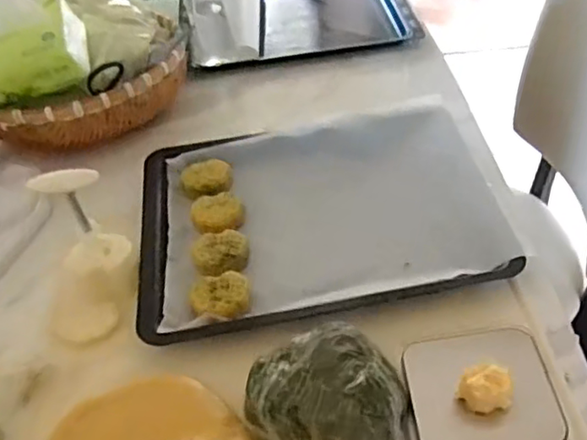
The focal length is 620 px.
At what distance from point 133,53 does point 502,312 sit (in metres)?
0.588

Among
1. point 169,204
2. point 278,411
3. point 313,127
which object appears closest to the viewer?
point 278,411

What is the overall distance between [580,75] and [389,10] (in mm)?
344

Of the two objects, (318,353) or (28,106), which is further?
(28,106)

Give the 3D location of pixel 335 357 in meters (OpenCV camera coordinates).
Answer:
(0.035, 0.111, 0.492)

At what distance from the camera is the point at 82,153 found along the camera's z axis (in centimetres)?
91.0

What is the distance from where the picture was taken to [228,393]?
0.584 m

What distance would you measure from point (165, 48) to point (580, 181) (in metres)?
0.668

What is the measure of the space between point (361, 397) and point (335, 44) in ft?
2.340

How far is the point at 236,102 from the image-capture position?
3.218ft

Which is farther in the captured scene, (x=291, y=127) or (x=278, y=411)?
(x=291, y=127)

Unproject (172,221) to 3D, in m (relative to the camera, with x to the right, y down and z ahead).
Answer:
(-0.135, 0.003, 0.734)

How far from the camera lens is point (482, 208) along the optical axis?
671 millimetres

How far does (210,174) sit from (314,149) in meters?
0.133

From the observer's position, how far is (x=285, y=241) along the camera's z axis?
28.60 inches

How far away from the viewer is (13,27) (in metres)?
0.766

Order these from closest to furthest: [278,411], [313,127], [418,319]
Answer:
[278,411]
[418,319]
[313,127]

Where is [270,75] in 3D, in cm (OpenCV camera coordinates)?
(-3.2, -22.8, 101.1)

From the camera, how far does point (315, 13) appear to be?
112.8cm

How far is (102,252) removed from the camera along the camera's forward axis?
660mm

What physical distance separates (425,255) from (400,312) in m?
0.093

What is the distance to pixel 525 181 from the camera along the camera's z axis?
4.091 feet

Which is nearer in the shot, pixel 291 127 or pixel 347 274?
pixel 347 274
